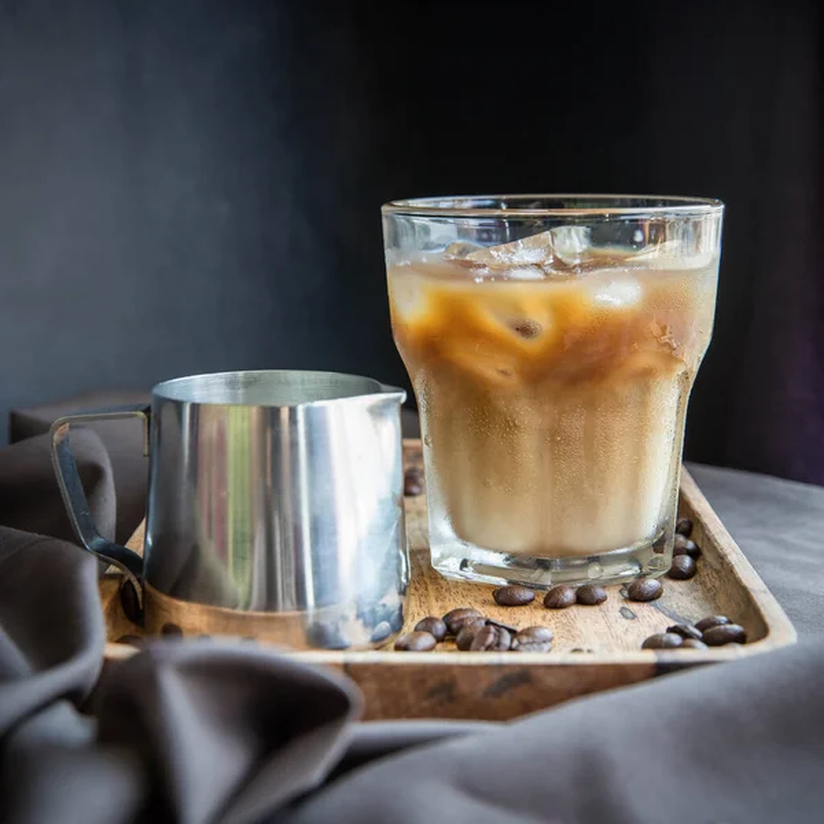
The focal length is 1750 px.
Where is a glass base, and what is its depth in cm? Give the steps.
Position in the image: (552, 569)
Opposite edges: (434, 566), (670, 563)
Apparent span = sqrt((670 - 434)**2 + (566 - 563)**2) = 236 px
True span ~ 6.6 cm
Depth = focal length * true span / apparent span = 1750 * 6.6 / 236 = 48.9 cm
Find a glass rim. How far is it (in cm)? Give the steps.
Position in the image: (554, 210)
Opposite edges: (381, 208), (721, 205)
Apparent span = sqrt((721 - 381)**2 + (208 - 205)**2) = 340 px
True span ~ 9.2 cm
Depth = focal length * true span / apparent span = 1750 * 9.2 / 340 = 47.4 cm
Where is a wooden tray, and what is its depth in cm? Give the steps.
Position in the image: (573, 650)
Opposite edges: (106, 655), (782, 611)
Apparent span = sqrt((782 - 106)**2 + (655 - 611)**2) = 677 px
True span ~ 15.7 cm
Depth = focal length * true span / apparent span = 1750 * 15.7 / 677 = 40.6 cm
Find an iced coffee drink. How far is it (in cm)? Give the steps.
Position in the image: (555, 389)
Opposite edges: (525, 581), (582, 213)
Apparent span = sqrt((582 - 525)**2 + (581 - 213)**2) = 372 px
True span ~ 10.1 cm
Depth = focal length * true span / apparent span = 1750 * 10.1 / 372 = 47.5 cm
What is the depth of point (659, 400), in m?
0.480
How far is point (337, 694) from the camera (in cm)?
36.6
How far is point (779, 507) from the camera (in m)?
0.614
